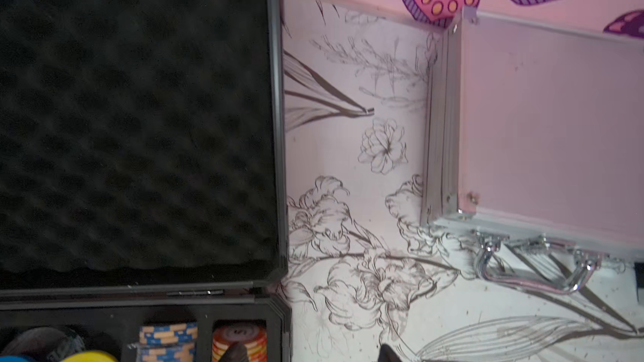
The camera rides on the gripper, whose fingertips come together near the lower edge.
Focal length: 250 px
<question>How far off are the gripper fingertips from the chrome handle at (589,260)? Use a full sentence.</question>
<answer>The Euclidean distance from the gripper fingertips to the chrome handle at (589,260) is 30.0 centimetres.</answer>
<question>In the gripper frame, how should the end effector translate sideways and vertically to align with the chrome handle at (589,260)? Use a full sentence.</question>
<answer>To line the gripper up with the chrome handle at (589,260) in its own frame, it should move 26.3 centimetres right and 5.7 centimetres down.</answer>
